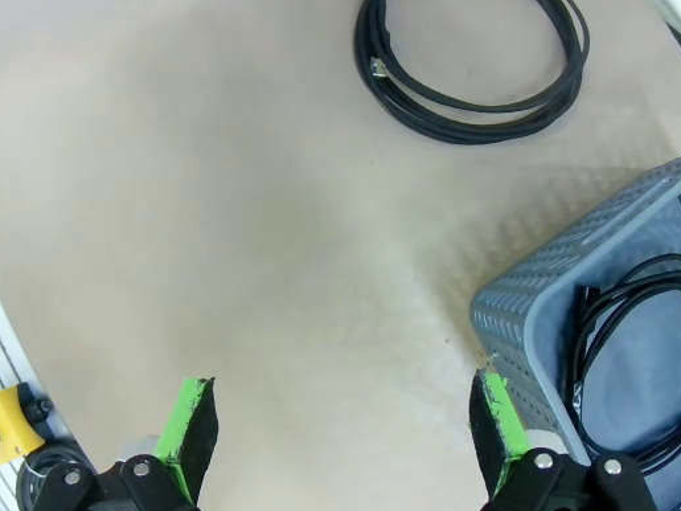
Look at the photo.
* **sensor-to-surface at (x=437, y=314) distance:** 31.2 cm
* **viewer distance to the surface at (x=78, y=260):** 30.9 cm
* **the surface at (x=656, y=46) depth value:** 31.4 cm
* **depth at the surface at (x=106, y=93):** 30.9 cm
* **depth reading for the surface at (x=680, y=485):** 30.9 cm
